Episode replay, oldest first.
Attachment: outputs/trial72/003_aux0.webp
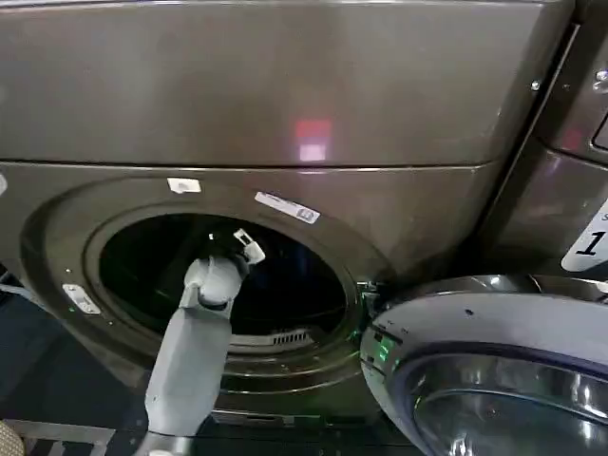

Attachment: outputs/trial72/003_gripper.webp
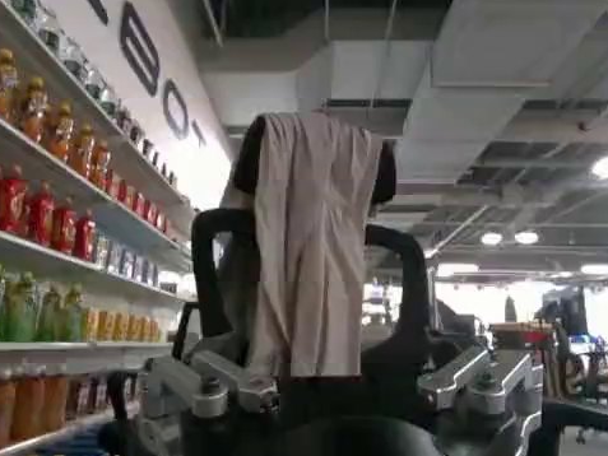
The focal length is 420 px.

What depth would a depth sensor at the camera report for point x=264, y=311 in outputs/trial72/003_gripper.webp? I'd estimate 21.9in.
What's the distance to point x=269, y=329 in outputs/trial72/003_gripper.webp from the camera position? Roughly 21.9in.
